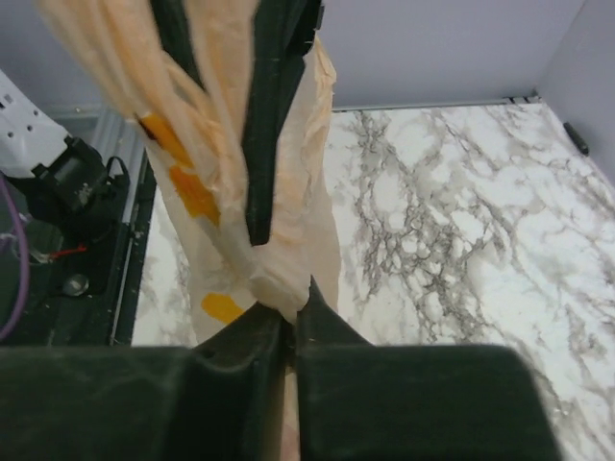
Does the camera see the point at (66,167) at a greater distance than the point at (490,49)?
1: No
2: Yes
1
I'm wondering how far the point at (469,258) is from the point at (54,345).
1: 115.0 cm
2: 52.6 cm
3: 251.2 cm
2
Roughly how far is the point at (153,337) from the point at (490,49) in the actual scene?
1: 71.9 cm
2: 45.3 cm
1
